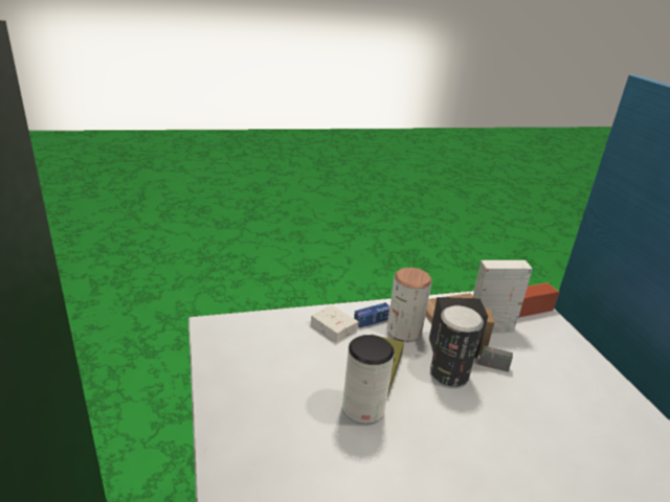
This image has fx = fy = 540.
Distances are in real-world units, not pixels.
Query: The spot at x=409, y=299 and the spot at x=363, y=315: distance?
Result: ~107 mm
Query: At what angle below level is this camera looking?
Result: ~29 degrees
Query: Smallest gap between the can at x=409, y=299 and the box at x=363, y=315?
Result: ~9 mm
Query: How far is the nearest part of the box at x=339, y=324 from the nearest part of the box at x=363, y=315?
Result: ~10 mm
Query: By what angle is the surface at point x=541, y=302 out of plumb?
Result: ~0 degrees
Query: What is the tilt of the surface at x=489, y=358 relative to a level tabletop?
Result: ~89 degrees
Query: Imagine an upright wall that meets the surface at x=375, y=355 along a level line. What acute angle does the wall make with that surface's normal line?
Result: ~1 degree
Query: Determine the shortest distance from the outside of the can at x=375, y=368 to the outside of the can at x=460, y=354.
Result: ~108 mm
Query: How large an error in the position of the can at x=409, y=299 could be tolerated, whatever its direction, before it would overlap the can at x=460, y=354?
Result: ~64 mm
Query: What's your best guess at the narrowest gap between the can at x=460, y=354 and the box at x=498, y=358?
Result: ~32 mm
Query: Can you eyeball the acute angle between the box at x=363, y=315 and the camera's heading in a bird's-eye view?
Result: ~59 degrees
